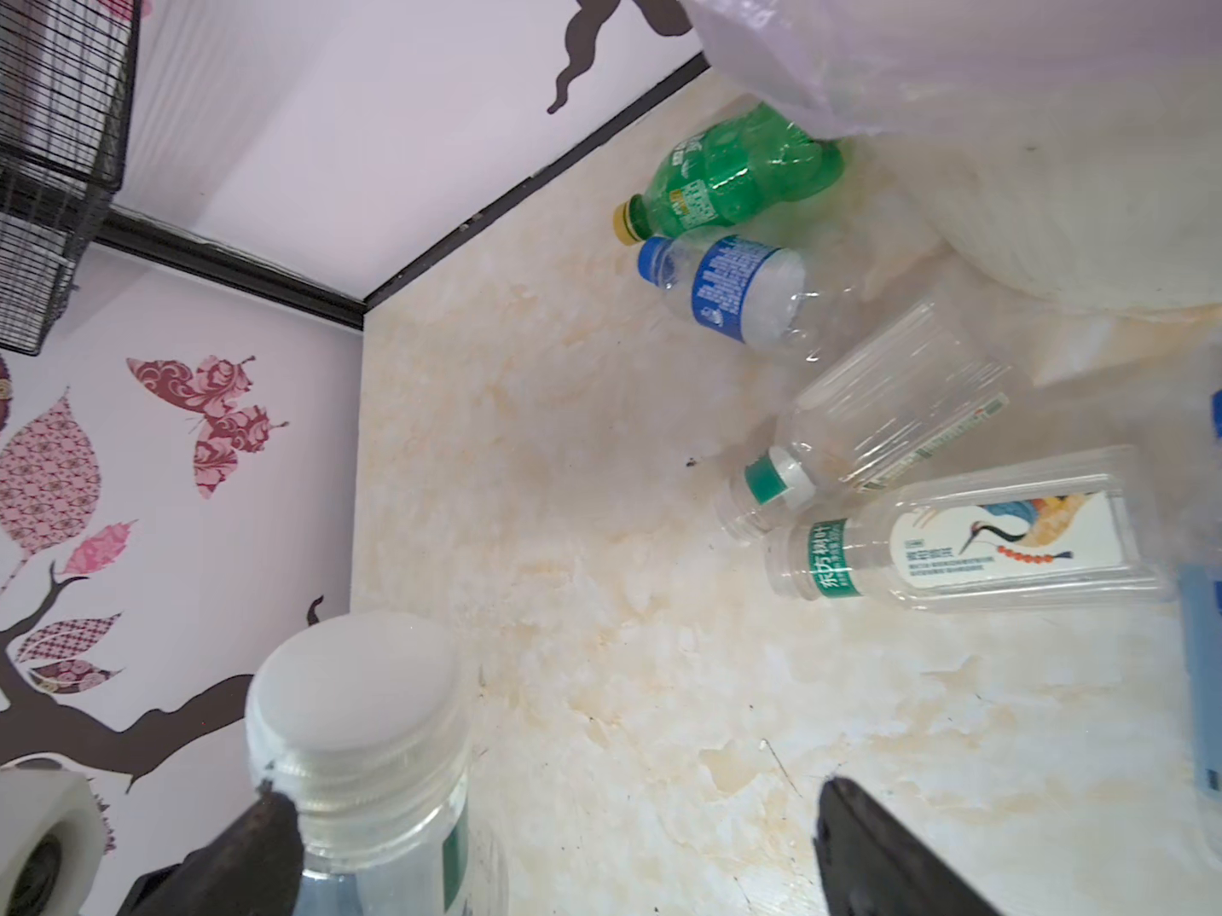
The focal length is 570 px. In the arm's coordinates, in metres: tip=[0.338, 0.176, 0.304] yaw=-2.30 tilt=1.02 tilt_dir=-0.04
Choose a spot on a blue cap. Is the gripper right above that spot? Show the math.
Blue cap: pixel (657, 250)
Where the gripper would land: (960, 692)
Error right in the picture ≈ -0.127 m
Error up in the picture ≈ 0.277 m
Picture right, in the arm's axes = (cos(yaw), sin(yaw)) = (cos(-2.30), sin(-2.30)) = (-0.666, -0.746)
Picture up, in the arm's axes = (-sin(yaw), cos(yaw)) = (0.746, -0.666)
Move = error right · picture right + error up · picture up = -0.127 · (-0.666, -0.746) + 0.277 · (0.746, -0.666) = (0.291, -0.090) m
New position = tip + move = (0.338, 0.176) + (0.291, -0.090) = (0.629, 0.086) m
Length of the move = √(0.291² + (-0.090)²) = 0.305 m
Lined up (within 0.02 m)? 0.305 ≥ 0.02, so no
